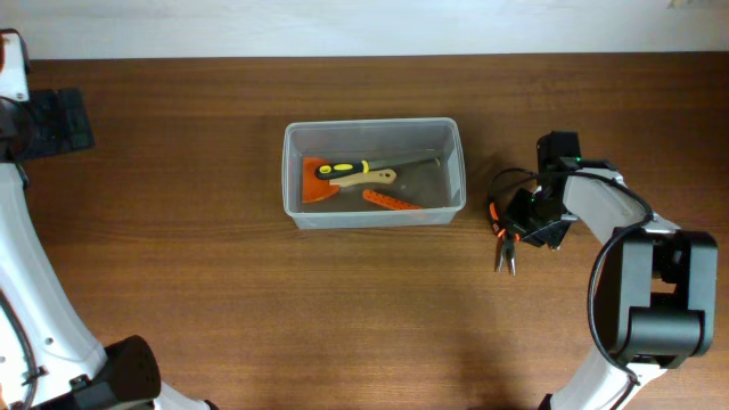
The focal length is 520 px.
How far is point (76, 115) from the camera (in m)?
0.56
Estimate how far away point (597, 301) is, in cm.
54.3
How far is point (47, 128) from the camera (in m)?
0.54
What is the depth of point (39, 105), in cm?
53.3
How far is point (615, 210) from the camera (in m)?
0.57
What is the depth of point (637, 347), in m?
0.50
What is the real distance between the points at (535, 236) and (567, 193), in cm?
18.5
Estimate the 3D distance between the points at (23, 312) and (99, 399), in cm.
8.6
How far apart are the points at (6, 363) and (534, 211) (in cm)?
69.4
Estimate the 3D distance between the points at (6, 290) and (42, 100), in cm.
24.1
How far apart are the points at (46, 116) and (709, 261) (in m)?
0.67
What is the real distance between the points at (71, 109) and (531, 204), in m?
0.65
